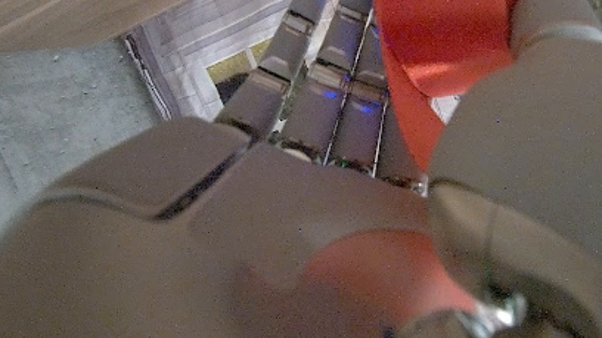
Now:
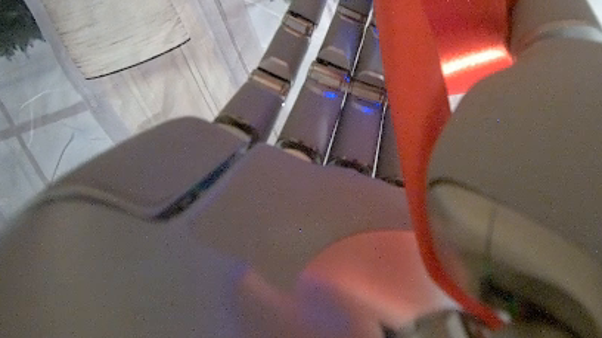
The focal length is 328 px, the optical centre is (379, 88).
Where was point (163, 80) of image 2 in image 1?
hidden
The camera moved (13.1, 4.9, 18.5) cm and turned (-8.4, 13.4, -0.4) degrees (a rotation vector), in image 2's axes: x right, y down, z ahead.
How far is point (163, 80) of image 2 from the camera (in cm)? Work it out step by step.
In image 1: hidden, so can't triangulate
Depth ≈ 33.5 cm
